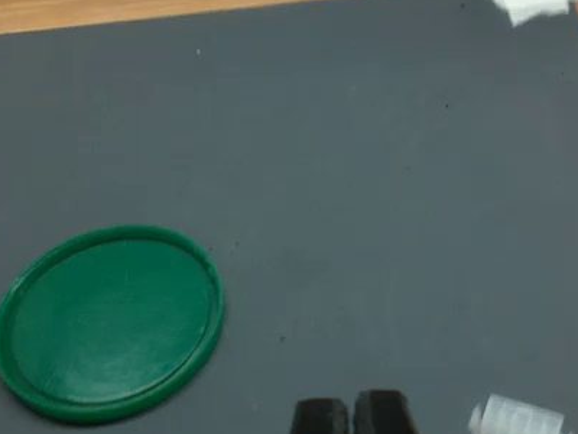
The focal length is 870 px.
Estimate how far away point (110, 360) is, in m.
0.314
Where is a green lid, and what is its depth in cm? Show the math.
Location: (109, 324)
Opposite edges: (1, 378), (214, 271)
Size in the image = √((214 - 1)² + (378 - 271)²) = 238 px
Actual size ≈ 8.3 cm
Distance = focal length × actual size / size in the image = 870 × 8.3 / 238 = 30.3 cm
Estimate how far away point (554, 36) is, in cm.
40.7
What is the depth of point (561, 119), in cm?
37.1
